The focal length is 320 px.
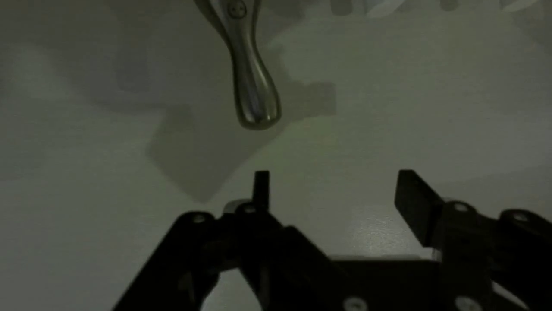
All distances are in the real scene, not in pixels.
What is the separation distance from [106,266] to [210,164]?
0.418 ft

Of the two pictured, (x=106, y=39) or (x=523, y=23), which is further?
(x=523, y=23)

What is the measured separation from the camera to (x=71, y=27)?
266 millimetres

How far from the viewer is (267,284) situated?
0.103 m

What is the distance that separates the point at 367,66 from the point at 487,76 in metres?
0.158

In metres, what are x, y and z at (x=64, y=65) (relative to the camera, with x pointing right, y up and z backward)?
(-0.180, 0.076, -0.266)

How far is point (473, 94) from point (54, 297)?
475 mm

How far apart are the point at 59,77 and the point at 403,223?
1.198ft

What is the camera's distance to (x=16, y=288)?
10.37 inches

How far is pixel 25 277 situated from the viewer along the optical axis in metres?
0.265

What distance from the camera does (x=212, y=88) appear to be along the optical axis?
0.975 feet

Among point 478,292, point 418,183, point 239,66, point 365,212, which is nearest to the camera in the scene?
point 478,292

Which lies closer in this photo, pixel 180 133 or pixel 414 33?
pixel 180 133

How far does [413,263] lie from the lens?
0.095 m

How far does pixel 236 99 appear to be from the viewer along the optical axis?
7.03 inches

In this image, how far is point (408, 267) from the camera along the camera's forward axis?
0.304ft

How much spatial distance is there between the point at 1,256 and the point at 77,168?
0.091 meters

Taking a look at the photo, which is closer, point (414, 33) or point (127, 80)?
point (127, 80)

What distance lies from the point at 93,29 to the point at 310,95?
203 millimetres

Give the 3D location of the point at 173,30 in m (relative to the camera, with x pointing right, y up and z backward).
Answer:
(-0.095, 0.114, -0.287)

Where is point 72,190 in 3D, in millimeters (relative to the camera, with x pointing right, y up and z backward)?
(-176, -29, -271)

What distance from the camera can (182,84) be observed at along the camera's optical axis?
0.290 metres

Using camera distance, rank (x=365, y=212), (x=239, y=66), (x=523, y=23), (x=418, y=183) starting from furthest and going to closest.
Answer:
(x=523, y=23) > (x=365, y=212) > (x=239, y=66) > (x=418, y=183)
